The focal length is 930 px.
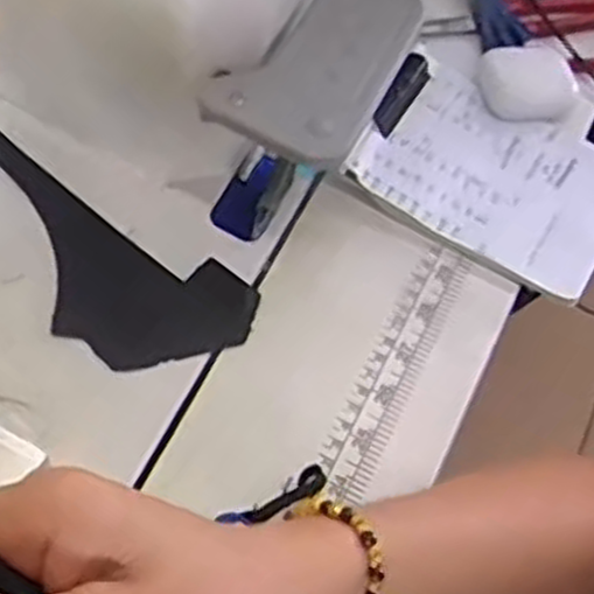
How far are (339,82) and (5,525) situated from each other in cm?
27.3

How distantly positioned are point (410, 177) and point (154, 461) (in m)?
0.207

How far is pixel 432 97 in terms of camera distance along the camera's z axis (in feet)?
1.778

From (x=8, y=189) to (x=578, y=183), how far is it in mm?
309

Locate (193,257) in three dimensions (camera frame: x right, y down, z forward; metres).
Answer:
(-0.054, -0.021, 0.480)

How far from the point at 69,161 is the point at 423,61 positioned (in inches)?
8.45

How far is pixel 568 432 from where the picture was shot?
1.591 meters

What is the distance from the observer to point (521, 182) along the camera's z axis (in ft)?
1.727

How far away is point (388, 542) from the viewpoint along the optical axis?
343mm

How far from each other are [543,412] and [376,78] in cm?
125.3

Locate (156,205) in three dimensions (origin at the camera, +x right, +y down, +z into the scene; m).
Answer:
(-0.074, -0.048, 0.492)

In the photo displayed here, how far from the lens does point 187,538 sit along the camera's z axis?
0.251 metres

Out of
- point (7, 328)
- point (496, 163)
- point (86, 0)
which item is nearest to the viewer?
point (86, 0)

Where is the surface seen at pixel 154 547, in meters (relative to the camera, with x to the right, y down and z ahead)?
(-0.036, 0.064, 0.236)

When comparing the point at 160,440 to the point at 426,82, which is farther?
the point at 426,82

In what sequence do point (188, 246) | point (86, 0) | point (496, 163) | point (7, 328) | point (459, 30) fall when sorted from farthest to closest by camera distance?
point (459, 30) > point (496, 163) > point (188, 246) > point (7, 328) > point (86, 0)

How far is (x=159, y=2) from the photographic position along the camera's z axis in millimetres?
380

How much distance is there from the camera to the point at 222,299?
47.4 centimetres

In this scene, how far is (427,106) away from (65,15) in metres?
0.219

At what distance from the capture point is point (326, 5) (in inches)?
17.95

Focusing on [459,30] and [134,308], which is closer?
[134,308]

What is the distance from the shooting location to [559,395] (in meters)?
1.563
